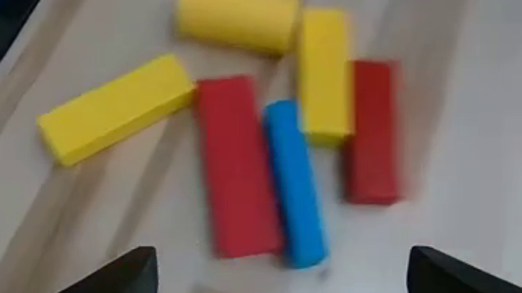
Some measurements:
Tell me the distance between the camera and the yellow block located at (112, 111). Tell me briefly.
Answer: Depth: 8.7 inches.
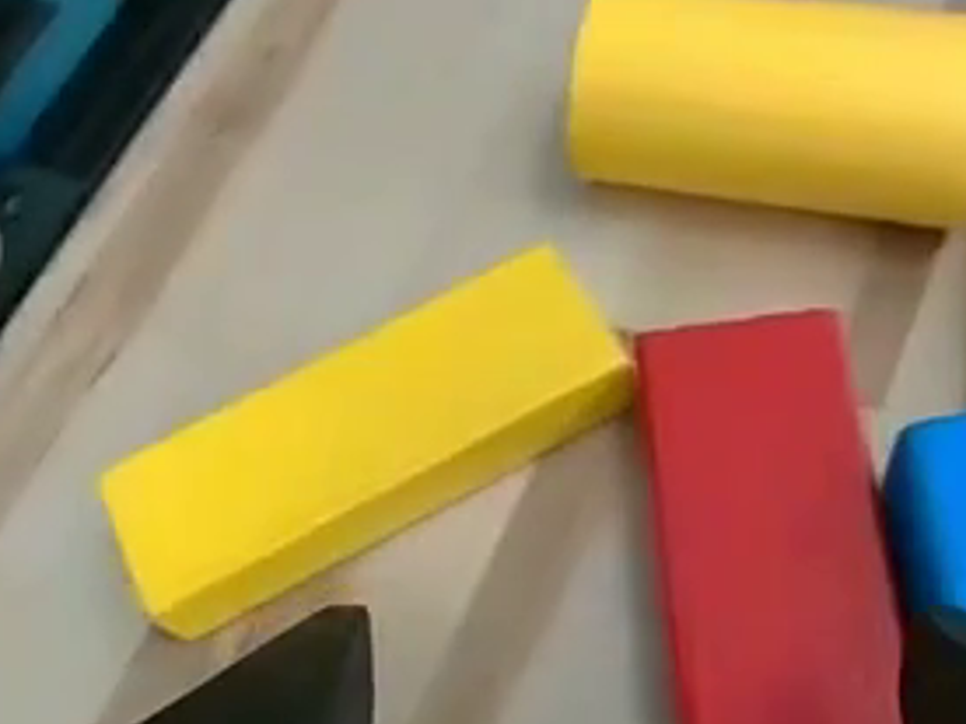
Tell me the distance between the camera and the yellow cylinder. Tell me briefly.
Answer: Depth: 6.2 inches.
